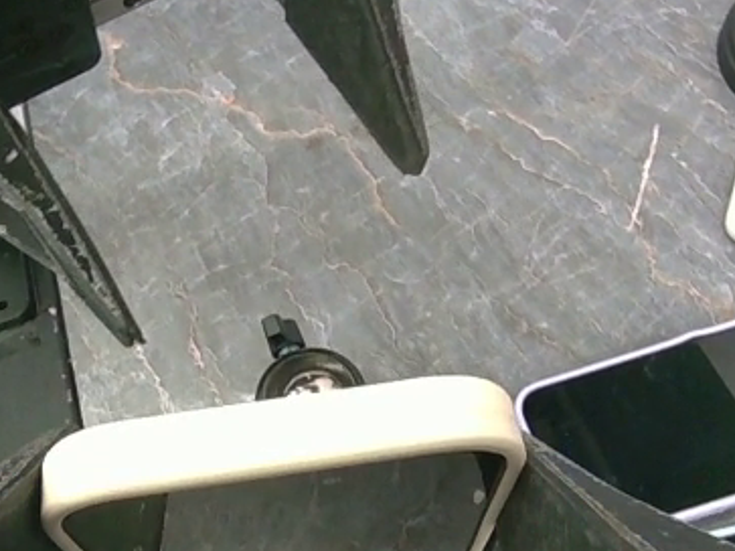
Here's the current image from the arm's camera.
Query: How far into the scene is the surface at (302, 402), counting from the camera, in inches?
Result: About 4.5 in.
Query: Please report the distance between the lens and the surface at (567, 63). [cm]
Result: About 46.8 cm.
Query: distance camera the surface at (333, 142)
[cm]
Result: About 45.3 cm.
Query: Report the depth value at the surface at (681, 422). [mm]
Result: About 346 mm.
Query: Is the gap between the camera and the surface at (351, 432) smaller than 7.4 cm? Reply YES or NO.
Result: NO.
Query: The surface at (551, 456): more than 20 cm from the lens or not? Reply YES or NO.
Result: NO.
